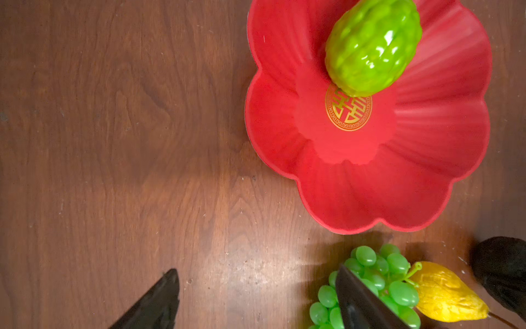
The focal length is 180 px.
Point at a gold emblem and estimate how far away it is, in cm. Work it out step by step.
Pixel: (348, 110)
Opposite edges: (324, 102), (369, 118)
Span in pixels = sqrt((369 - 324)**2 + (118 - 102)**2) = 48 px
Actual span ~ 5.6 cm
Depth = focal length * actual span / span in pixels = 180 * 5.6 / 48 = 21.0 cm
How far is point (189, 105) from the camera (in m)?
0.180
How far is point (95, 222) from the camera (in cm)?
16.8
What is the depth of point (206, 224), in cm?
18.5
